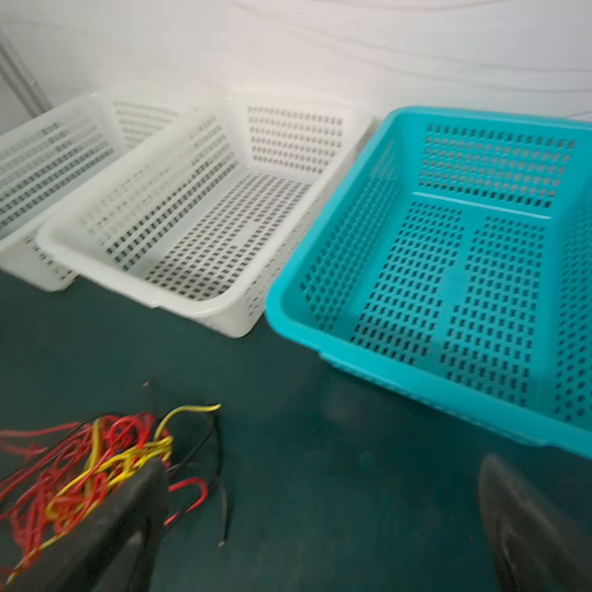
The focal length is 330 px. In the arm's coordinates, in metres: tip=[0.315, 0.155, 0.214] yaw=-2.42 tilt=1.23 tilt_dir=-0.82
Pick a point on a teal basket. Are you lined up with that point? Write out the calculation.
Teal basket: pixel (470, 280)
Spot straight below the gripper: (343, 564)
Offset right in the picture ≈ 0.161 m
Offset up in the picture ≈ 0.237 m
Picture right, in the arm's axes = (cos(yaw), sin(yaw)) = (cos(-2.42), sin(-2.42)) = (-0.751, -0.661)
Picture up, in the arm's axes = (-sin(yaw), cos(yaw)) = (0.661, -0.751)
Move = offset right × picture right + offset up × picture up = 0.161 × (-0.751, -0.661) + 0.237 × (0.661, -0.751) = (0.036, -0.284) m
Target = tip + move = (0.315, 0.155) + (0.036, -0.284) = (0.351, -0.129) m
Length of the move = √(0.036² + (-0.284)²) = 0.286 m
Lined up (within 0.02 m)? 0.286 ≥ 0.02, so no
